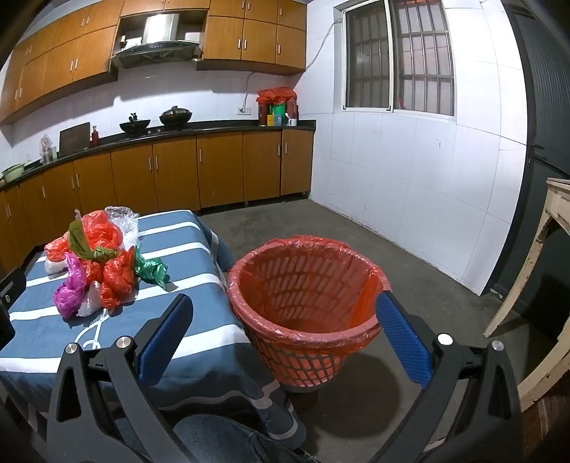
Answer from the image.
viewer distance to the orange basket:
0.24m
